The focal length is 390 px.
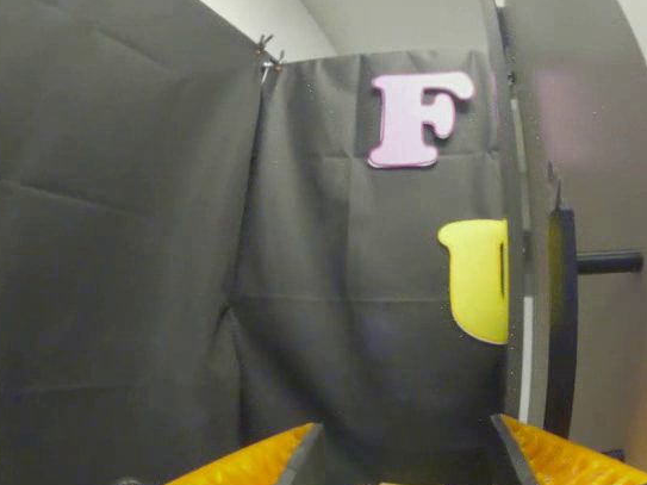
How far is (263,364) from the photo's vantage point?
693mm

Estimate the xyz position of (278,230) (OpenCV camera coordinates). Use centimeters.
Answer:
(-8.5, -2.5, 70.9)

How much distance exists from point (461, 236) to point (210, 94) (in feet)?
1.850

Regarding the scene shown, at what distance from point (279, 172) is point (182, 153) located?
192mm

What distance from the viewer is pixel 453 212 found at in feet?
1.970

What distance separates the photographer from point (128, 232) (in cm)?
54.8

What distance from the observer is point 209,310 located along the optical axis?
0.684 m

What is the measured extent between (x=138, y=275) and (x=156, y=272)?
0.120 feet

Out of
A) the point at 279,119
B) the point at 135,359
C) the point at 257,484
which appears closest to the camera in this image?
the point at 257,484

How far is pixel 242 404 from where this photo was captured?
703 millimetres

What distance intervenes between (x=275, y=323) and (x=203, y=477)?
23.99 inches

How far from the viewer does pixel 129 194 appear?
21.62 inches

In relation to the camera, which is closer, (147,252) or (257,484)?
(257,484)

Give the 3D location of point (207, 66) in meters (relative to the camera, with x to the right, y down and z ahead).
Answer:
(-0.250, -0.392, 0.670)

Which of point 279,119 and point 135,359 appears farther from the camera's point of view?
point 279,119

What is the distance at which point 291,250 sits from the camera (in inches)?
27.39

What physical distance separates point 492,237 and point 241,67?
657 mm

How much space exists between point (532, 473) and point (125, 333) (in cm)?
59.2

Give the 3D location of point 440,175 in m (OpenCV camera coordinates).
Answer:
(0.195, -0.129, 0.614)

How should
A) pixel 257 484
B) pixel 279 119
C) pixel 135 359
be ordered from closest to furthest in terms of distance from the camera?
pixel 257 484, pixel 135 359, pixel 279 119

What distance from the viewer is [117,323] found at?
519 mm

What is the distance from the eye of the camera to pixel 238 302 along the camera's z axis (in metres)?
0.721
